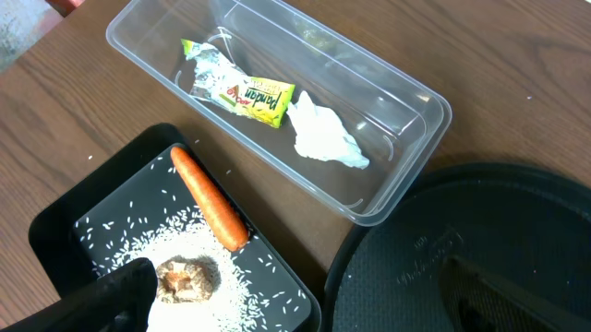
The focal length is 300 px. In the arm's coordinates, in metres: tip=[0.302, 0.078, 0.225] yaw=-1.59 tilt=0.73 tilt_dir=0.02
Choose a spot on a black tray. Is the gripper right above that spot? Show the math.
Black tray: at (66, 257)
Spot straight below the gripper: (301, 256)
Error right in the image ≈ -0.256 m
Error up in the image ≈ -0.007 m
Image right, in the arm's axes = (cos(yaw), sin(yaw)) = (cos(-1.59), sin(-1.59)) = (-0.019, -1.000)
Image up, in the arm's axes = (-sin(yaw), cos(yaw)) = (1.000, -0.019)
Move = error right × image right + error up × image up = -0.256 × (-0.019, -1.000) + (-0.007) × (1.000, -0.019) = (-0.002, 0.256) m
Target = tip + move = (0.302, 0.078) + (-0.002, 0.256) = (0.300, 0.334) m
Distance to move = √((-0.002)² + 0.256²) = 0.256 m
Lined up (within 0.02 m)? 0.256 ≥ 0.02, so no
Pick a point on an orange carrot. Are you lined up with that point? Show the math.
Orange carrot: at (223, 219)
Spot straight below the gripper: (301, 256)
Error right in the image ≈ -0.081 m
Error up in the image ≈ 0.034 m
Image right, in the arm's axes = (cos(yaw), sin(yaw)) = (cos(-1.59), sin(-1.59)) = (-0.019, -1.000)
Image up, in the arm's axes = (-sin(yaw), cos(yaw)) = (1.000, -0.019)
Move = error right × image right + error up × image up = -0.081 × (-0.019, -1.000) + 0.034 × (1.000, -0.019) = (0.036, 0.080) m
Target = tip + move = (0.302, 0.078) + (0.036, 0.080) = (0.338, 0.158) m
Distance to move = √(0.036² + 0.080²) = 0.088 m
Lined up (within 0.02 m)? 0.088 ≥ 0.02, so no
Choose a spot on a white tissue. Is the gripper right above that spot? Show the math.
White tissue: at (325, 143)
Spot straight below the gripper: (301, 256)
Error right in the image ≈ 0.024 m
Error up in the image ≈ 0.113 m
Image right, in the arm's axes = (cos(yaw), sin(yaw)) = (cos(-1.59), sin(-1.59)) = (-0.019, -1.000)
Image up, in the arm's axes = (-sin(yaw), cos(yaw)) = (1.000, -0.019)
Move = error right × image right + error up × image up = 0.024 × (-0.019, -1.000) + 0.113 × (1.000, -0.019) = (0.113, -0.026) m
Target = tip + move = (0.302, 0.078) + (0.113, -0.026) = (0.415, 0.052) m
Distance to move = √(0.113² + (-0.026)²) = 0.116 m
Lined up (within 0.02 m)? 0.116 ≥ 0.02, so no
